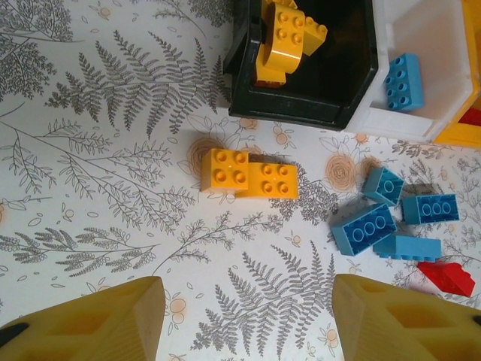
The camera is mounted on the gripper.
Question: Given the location of the orange-yellow lego near column 224, row 173, what camera-frame translation (left/right, up/down, forward/back) would bring the blue lego near column 368, row 227 to it? Report lengths in centimetres.
Answer: left 14.4, up 5.4, back 7.2

Question: Does a leftward translation of the gripper move it toward the yellow brick near column 314, row 31? Return a boolean.
Answer: false

Question: Which way along the image's horizontal axis does the blue lego near column 368, row 227 need to go to meet the orange-yellow brick near column 286, row 22? Reply with left or right.
Answer: left

Question: Which way does the orange-yellow lego near column 224, row 173 have to go in the picture to reach the orange-yellow brick near column 286, row 22? Up or down?
Answer: up

